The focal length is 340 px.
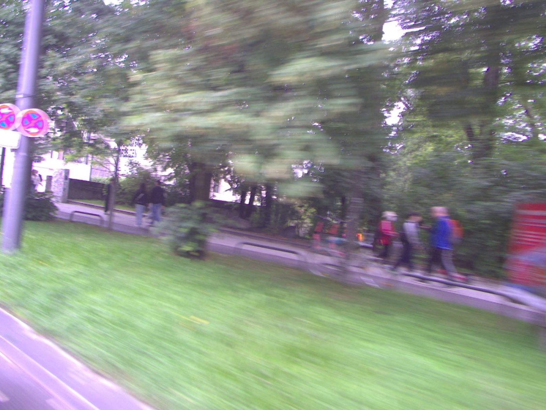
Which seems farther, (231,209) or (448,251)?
(231,209)

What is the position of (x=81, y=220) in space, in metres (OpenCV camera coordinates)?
(-7.41, 0.57, 12.96)

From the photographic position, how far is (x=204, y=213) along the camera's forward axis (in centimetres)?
692

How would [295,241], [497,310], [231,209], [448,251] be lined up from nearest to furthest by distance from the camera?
[497,310], [448,251], [295,241], [231,209]

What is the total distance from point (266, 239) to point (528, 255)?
9.59 meters

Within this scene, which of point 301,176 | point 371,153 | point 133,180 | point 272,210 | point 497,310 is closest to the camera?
point 301,176

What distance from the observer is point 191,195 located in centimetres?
2074

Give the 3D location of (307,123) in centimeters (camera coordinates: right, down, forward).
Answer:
(32, -72, 313)

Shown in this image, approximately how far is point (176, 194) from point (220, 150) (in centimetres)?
1704

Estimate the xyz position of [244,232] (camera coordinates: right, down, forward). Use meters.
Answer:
(-1.20, 1.11, 14.18)

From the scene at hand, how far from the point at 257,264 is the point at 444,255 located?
4195 millimetres

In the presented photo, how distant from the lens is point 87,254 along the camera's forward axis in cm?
610

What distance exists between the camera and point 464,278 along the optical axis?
8759 mm

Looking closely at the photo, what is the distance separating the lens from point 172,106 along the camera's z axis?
325cm

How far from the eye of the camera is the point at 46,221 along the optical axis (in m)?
10.7

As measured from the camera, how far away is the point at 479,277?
9.70m

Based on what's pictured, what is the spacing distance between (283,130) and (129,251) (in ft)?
15.8

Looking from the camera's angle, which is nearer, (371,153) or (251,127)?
(251,127)

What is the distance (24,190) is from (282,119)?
4.49 metres

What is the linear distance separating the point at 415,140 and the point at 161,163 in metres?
17.0

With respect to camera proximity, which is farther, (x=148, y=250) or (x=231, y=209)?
(x=231, y=209)

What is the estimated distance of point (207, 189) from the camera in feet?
22.8

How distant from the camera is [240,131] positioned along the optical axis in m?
3.19
